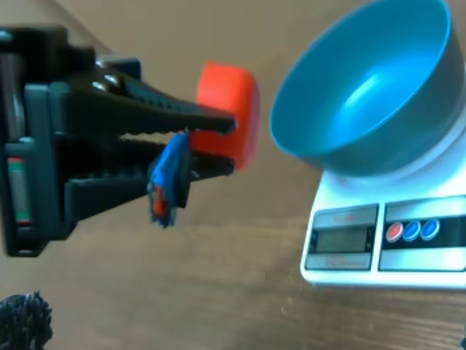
- Say how far the tool tip is from the scale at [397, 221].
1) 4 inches
2) 6 inches
3) 3 inches
4) 10 inches
- 4)
- Which side would I find the blue bowl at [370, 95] on relative to my fingers, left or right?
1) right
2) left
- 1)
- Question for the scene: gripper goes 10 inches ahead in its facing direction — is the blue bowl still beyond it?
1) Yes
2) No
- 1)
